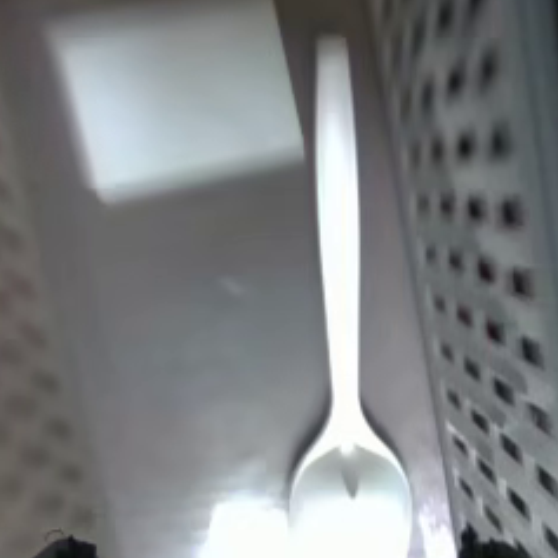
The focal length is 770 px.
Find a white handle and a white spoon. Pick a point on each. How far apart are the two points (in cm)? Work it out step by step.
White handle: at (337, 107), depth: about 21.6 cm
White spoon: at (351, 495), depth: about 23.5 cm
Gap in the image plane: about 11.4 cm
Depth gap = 23.5 - 21.6 = 1.9 cm
Total distance = sqrt(gap in the image plane^2 + depth gap^2) = sqrt(11.4^2 + 1.9^2) = 11.6 cm
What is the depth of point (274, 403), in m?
0.23
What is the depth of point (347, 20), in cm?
21.2
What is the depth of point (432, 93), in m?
0.18
